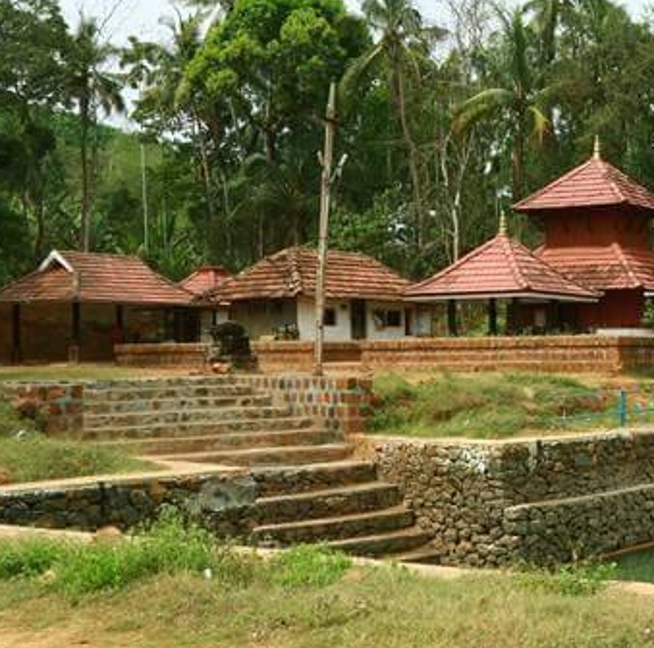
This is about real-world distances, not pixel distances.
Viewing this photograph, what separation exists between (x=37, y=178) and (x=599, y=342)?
21.7m

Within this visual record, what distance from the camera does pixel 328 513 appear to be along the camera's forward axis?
15.8m

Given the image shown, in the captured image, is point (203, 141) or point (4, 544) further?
point (203, 141)

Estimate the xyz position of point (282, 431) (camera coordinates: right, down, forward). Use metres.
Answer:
(-0.63, 1.54, 18.34)

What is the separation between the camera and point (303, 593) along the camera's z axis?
776 cm

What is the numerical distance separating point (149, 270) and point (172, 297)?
1225 mm

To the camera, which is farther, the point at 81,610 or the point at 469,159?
the point at 469,159

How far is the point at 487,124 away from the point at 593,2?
216 inches

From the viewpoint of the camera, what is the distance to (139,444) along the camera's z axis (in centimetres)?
1682

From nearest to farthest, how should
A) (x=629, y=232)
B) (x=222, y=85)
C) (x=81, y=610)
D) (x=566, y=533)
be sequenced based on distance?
(x=81, y=610) → (x=566, y=533) → (x=629, y=232) → (x=222, y=85)

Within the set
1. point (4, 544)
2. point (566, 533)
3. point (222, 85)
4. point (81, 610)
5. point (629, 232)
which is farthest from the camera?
point (222, 85)

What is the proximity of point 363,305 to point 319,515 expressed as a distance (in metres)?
18.9

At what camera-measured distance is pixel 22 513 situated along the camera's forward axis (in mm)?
12461

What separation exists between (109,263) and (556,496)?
67.9ft

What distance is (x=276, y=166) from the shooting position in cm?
4454

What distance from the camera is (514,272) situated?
94.3ft

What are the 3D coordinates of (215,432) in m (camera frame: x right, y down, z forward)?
(-1.56, 1.54, 18.03)

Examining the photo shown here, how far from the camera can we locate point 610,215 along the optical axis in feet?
105

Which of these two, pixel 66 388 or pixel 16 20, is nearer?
pixel 66 388

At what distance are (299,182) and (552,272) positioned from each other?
637 inches

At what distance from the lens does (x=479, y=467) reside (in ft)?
52.6

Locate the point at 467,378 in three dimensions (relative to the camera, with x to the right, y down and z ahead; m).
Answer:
(2.40, 0.94, 21.48)

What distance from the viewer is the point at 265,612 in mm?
7348
